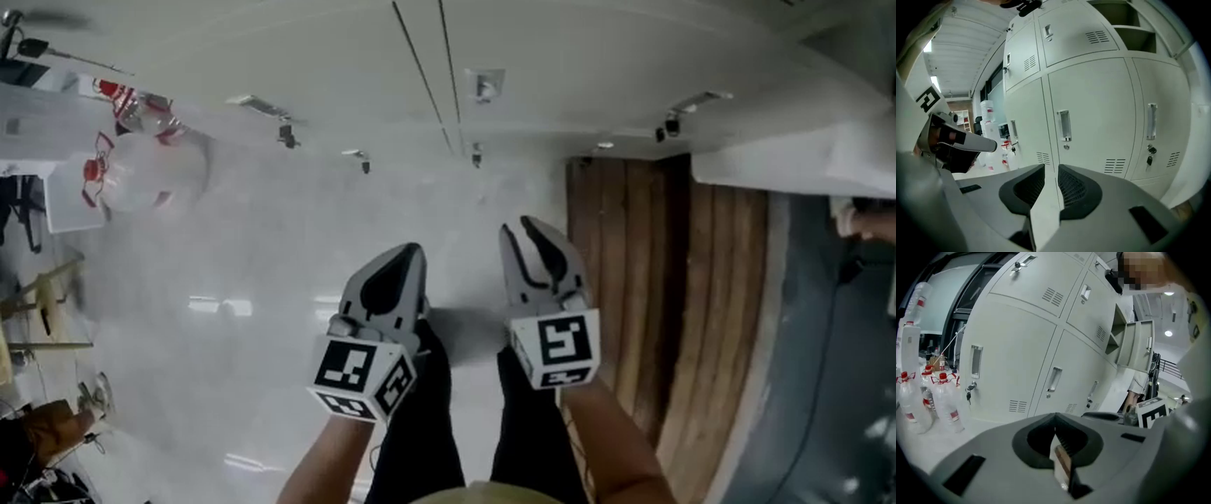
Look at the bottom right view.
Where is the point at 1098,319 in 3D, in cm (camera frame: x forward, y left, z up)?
(28.3, -22.1, 29.6)

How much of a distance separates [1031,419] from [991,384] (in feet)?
0.73

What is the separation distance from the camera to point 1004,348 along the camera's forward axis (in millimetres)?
193

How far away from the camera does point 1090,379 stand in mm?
391

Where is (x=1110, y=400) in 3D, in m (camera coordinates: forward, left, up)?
(0.532, -0.485, -0.193)

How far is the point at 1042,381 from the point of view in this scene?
10.97 inches

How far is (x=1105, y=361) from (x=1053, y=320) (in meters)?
0.38

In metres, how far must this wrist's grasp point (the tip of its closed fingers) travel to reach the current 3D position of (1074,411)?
0.38

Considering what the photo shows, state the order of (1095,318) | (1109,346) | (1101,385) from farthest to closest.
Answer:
(1109,346), (1101,385), (1095,318)

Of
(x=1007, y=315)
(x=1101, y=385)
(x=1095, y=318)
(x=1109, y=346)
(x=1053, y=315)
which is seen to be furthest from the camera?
(x=1109, y=346)

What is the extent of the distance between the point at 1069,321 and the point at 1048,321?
0.289ft

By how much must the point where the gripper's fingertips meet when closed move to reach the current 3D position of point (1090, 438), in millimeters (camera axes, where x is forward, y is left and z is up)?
(-61, -23, 2)

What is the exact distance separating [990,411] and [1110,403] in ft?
2.69

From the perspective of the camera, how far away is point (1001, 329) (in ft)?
0.56

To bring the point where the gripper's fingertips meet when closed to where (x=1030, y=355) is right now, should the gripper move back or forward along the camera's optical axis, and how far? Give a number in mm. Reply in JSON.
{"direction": "forward", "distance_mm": 122}

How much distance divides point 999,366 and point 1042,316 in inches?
8.44

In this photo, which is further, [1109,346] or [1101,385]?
[1109,346]

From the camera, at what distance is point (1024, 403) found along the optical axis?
0.913ft

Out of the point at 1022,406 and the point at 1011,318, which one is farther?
the point at 1022,406

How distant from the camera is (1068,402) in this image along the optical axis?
37.8 centimetres

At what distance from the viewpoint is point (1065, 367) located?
0.30 metres

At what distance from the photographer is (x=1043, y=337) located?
0.23 metres

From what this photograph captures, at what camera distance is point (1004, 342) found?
188 millimetres

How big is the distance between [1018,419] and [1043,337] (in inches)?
14.14

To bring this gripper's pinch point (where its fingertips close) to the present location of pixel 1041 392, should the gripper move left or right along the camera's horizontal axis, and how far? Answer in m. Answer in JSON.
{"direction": "left", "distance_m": 0.057}

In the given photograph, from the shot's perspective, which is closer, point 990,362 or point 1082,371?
point 990,362

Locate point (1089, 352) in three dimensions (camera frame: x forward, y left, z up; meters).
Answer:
(0.325, -0.167, 0.121)
